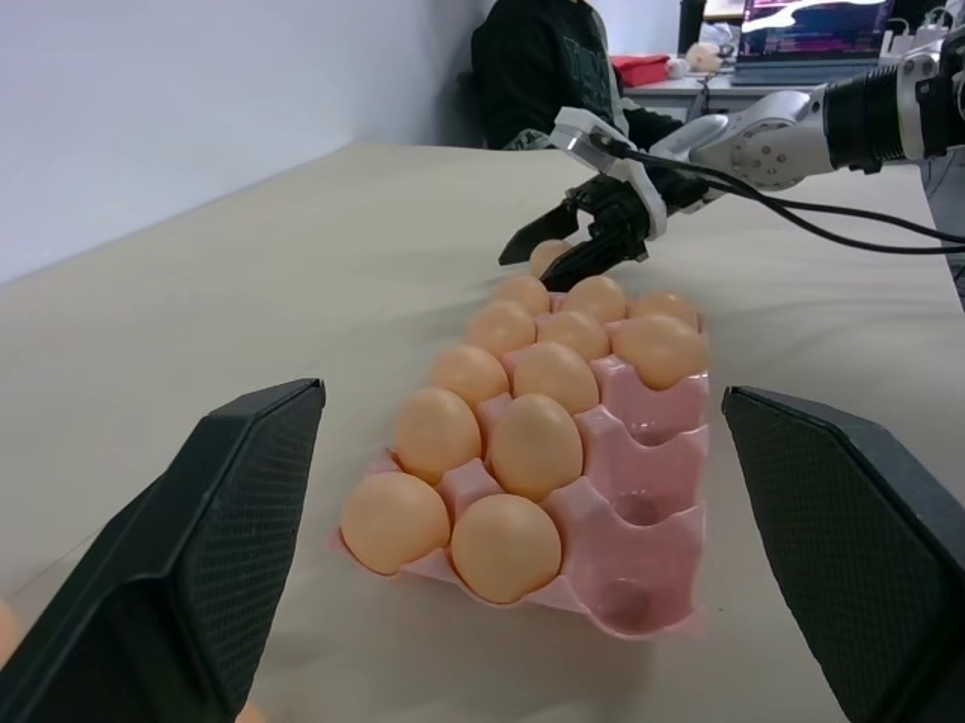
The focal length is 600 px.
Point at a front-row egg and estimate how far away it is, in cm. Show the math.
Location: (534, 445)
Edge pixels: (509, 406), (557, 487)
Span in the image = √((557 - 509)² + (487 - 406)²) = 94 px
Real span ≈ 3.9 cm
Distance = focal length × real span / span in the image = 600 × 3.9 / 94 = 24.9 cm
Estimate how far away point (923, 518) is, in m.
0.061
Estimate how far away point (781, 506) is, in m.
0.085
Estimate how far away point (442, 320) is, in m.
0.429
